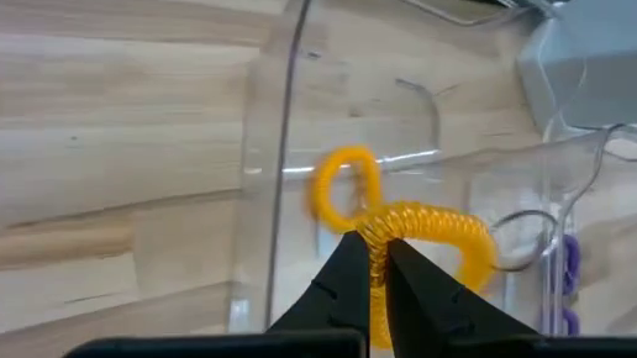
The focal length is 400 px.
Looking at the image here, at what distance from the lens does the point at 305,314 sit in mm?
65

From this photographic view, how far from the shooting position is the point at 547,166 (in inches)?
14.35

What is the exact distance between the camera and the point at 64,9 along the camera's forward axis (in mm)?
209

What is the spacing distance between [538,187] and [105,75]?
0.350 meters

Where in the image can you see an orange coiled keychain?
(421, 232)

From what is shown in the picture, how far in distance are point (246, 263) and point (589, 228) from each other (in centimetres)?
34.6

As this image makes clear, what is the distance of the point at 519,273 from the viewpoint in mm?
330

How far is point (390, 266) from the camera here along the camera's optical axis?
89mm

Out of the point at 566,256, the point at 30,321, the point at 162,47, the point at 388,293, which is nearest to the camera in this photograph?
the point at 388,293

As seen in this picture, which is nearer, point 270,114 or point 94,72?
point 94,72

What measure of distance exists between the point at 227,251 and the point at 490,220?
0.709 ft

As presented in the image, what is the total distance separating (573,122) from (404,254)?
33.1cm

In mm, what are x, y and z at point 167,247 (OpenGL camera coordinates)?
(-80, -37, -217)

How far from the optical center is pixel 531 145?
0.358 metres

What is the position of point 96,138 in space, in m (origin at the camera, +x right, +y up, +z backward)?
(-0.112, 0.020, -0.209)

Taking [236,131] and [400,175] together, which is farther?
[400,175]

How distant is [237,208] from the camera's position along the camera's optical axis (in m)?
0.235

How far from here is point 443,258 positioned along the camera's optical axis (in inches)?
11.52
